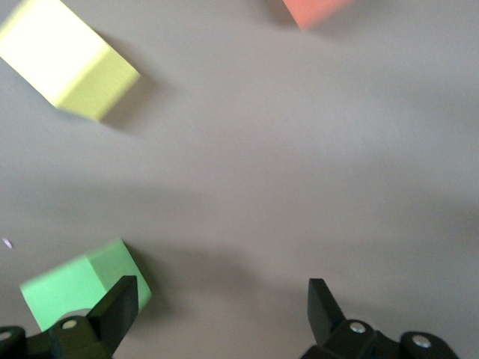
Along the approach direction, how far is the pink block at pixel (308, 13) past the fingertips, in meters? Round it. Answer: about 0.10 m
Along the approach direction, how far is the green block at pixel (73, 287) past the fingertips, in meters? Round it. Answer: about 0.05 m
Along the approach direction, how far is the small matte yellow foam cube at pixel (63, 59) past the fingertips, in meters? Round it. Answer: about 0.06 m
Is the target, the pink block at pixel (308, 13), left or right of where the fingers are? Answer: right
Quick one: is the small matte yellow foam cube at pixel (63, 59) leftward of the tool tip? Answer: yes
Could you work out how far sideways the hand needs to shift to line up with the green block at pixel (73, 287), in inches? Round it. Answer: left 4 in
